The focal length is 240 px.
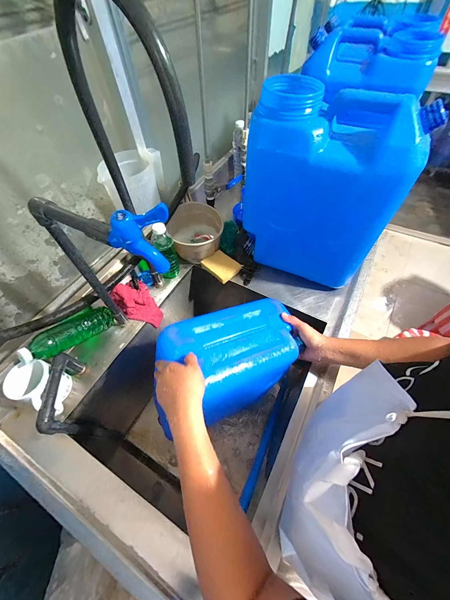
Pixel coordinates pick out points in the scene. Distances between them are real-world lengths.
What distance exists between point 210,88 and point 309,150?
67.5cm

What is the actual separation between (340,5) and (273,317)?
1851mm

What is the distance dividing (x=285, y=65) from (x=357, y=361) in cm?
129.4

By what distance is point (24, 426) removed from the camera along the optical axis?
51.6cm

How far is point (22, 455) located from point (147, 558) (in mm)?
314

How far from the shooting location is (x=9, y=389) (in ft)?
1.539

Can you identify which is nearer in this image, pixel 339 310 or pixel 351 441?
pixel 351 441

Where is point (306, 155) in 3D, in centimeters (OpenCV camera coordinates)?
(15.3, -27.1, 45.3)

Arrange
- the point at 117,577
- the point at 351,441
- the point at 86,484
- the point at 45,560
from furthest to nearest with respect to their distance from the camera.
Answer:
1. the point at 45,560
2. the point at 86,484
3. the point at 117,577
4. the point at 351,441

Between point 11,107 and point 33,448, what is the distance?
2.164 feet

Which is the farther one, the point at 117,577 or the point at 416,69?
the point at 416,69

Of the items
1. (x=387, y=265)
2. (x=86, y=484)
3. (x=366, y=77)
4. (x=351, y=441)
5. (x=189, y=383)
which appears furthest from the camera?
(x=387, y=265)

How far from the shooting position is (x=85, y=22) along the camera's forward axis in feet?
1.530

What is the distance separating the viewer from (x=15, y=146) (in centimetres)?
47.5

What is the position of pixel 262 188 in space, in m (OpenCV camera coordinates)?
(0.083, -0.245, 0.532)

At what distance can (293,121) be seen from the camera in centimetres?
43.5

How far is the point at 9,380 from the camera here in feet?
1.575

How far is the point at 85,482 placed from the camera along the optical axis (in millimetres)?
465

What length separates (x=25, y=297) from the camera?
0.608 meters

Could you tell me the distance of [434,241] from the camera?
6.583 ft

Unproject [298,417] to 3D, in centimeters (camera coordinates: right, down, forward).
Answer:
(16.1, 25.7, 53.1)

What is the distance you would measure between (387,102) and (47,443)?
897 millimetres

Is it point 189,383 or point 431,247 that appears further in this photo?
point 431,247
